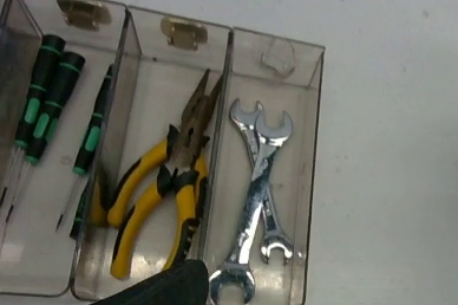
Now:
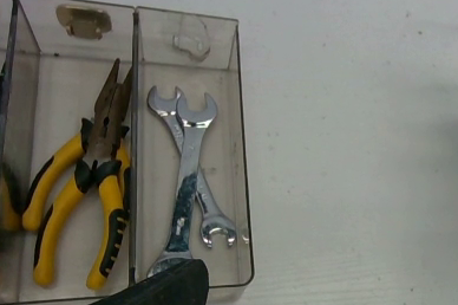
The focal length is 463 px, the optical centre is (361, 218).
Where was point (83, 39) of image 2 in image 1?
[180, 49]
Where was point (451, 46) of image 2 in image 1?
out of view
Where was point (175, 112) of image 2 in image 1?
[253, 127]
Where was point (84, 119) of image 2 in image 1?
[171, 126]
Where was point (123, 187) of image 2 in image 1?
[197, 196]
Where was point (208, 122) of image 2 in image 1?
[282, 139]
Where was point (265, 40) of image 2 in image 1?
[347, 60]
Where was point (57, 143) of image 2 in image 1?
[145, 146]
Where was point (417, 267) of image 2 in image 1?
out of view
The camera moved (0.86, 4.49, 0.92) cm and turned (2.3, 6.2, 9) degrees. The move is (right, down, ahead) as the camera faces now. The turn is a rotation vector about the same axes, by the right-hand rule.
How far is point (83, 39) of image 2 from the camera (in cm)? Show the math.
Match in image 1: (180, 49)
Lens distortion: too large to triangulate
Estimated depth ≈ 37.1 cm
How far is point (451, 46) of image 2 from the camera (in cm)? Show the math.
Match in image 1: out of view, so can't triangulate
Estimated depth ≈ 55.1 cm
